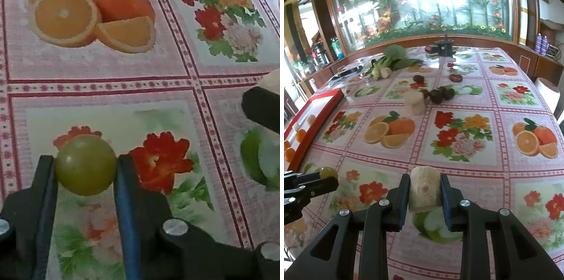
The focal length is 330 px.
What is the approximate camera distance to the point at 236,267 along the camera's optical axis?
0.074m

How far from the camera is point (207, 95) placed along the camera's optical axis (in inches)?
8.24

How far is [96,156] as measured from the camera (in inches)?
4.37

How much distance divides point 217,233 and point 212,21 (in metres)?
0.161

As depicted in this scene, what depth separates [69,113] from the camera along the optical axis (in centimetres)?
16.4

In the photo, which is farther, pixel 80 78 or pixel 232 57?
pixel 232 57

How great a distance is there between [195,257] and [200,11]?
21.5 centimetres

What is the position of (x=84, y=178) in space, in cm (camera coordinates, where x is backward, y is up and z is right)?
(-11.0, -1.3, -1.9)

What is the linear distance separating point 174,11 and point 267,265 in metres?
0.202

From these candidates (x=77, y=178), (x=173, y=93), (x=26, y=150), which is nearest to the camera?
(x=77, y=178)

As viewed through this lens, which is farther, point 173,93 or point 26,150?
point 173,93

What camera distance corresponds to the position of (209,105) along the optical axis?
207 mm

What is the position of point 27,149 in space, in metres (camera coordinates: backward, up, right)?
(-0.148, -0.006, -0.053)

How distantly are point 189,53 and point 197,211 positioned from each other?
0.351 feet

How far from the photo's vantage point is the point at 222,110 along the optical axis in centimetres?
21.1

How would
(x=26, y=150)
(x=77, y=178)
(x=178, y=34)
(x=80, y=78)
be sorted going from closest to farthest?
1. (x=77, y=178)
2. (x=26, y=150)
3. (x=80, y=78)
4. (x=178, y=34)

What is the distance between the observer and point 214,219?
0.586 feet

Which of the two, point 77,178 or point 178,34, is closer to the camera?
point 77,178

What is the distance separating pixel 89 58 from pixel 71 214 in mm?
89

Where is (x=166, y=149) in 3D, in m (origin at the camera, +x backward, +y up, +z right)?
(-0.181, -0.005, 0.015)

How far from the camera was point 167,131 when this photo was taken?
0.186 meters

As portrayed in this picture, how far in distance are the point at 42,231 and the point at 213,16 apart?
8.80 inches

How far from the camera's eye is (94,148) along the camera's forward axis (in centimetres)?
11.2
